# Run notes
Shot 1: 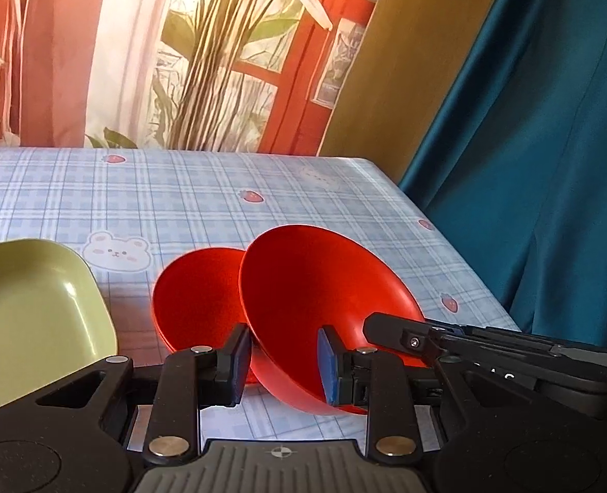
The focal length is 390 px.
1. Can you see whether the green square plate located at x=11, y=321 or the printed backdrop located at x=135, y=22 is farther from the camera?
the printed backdrop
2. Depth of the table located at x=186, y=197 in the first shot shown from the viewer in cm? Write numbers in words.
forty centimetres
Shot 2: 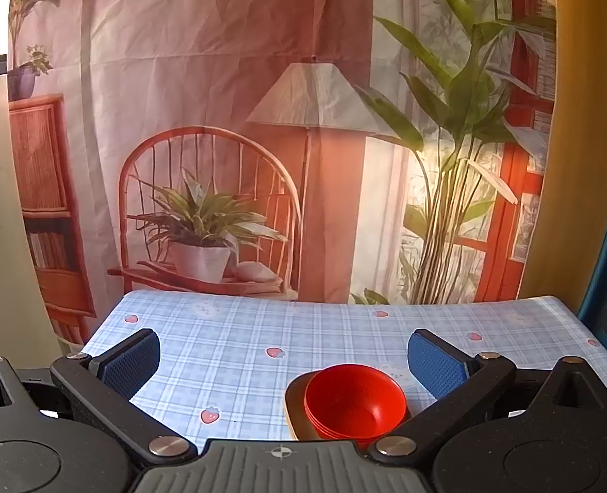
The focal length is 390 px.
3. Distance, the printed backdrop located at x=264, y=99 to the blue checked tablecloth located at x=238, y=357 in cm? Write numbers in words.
forty-three centimetres
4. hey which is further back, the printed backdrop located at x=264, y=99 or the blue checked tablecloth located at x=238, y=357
the printed backdrop
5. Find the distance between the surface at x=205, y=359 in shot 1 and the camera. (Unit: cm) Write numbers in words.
ten centimetres
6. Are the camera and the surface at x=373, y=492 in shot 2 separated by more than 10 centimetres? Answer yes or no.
no
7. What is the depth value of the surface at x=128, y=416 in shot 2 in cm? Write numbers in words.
seven centimetres
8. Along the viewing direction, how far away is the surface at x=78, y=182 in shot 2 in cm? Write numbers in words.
seventy-three centimetres
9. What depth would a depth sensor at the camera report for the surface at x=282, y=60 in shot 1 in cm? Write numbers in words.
fifty-one centimetres
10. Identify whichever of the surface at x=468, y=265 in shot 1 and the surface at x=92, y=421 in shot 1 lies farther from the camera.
the surface at x=468, y=265 in shot 1
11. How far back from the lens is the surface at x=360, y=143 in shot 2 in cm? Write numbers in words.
sixty-seven centimetres
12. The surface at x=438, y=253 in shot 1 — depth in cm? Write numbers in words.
fifty centimetres
